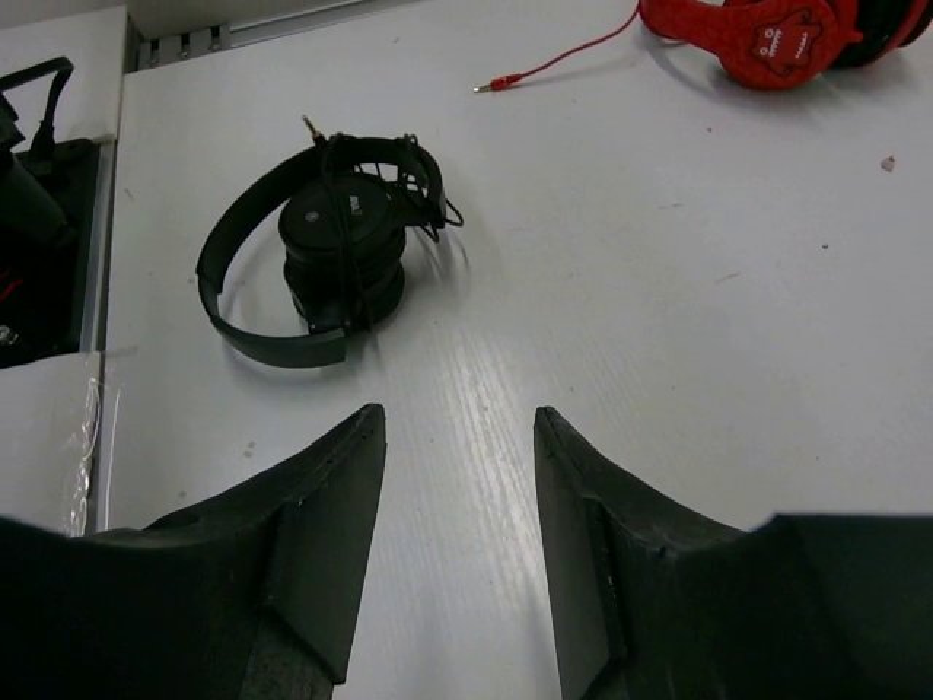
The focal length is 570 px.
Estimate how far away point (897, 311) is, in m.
0.33
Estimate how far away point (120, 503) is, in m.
0.30
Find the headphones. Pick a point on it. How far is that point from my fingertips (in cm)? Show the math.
Where the fingertips would meet: pixel (456, 419), depth: about 14.9 cm
Headphones: pixel (344, 219), depth: about 30.0 cm
Forward = object depth - fingertip depth = 30.0 - 14.9 = 15.1 cm
Right of the fingertips: about -6.5 cm
Down from the fingertips: about -8.5 cm
Total distance = sqrt(forward^2 + right^2 + down^2) = sqrt(15.1^2 + (-6.5)^2 + (-8.5)^2) = 18.5 cm
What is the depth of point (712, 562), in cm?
4.1
